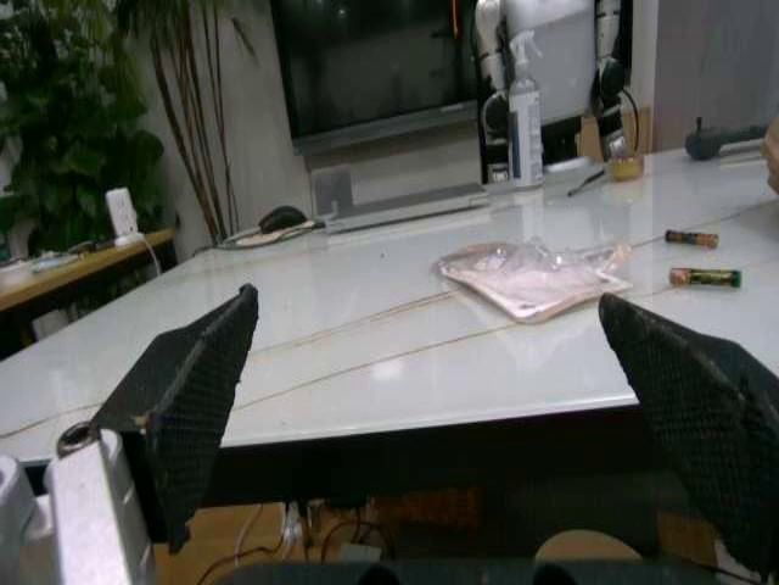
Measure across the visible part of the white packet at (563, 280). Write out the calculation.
Physical size ≈ 14.9 cm
Opposite edges: (455, 280), (623, 280)
Apparent size = 623 − 455 = 168 px
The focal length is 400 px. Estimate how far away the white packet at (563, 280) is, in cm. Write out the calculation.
Depth = focal length × physical size / apparent size = 400 × 14.9 / 168 = 35.5 cm
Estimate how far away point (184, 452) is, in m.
0.078
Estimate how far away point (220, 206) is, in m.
2.653
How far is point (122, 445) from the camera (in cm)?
6.8
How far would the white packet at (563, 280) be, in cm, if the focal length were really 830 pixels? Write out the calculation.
Depth = focal length × physical size / apparent size = 830 × 14.9 / 168 = 73.6 cm
